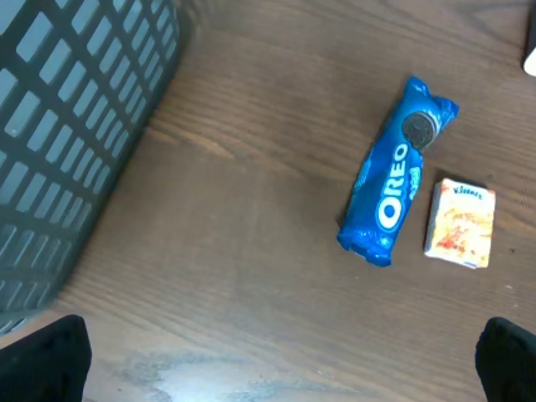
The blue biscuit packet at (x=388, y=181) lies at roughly 38.1 cm from the camera.
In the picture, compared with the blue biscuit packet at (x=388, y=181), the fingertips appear lower.
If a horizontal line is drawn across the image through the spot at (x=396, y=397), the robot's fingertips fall above it.
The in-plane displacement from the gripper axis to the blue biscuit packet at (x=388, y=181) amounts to 10.0 cm right and 8.5 cm down.
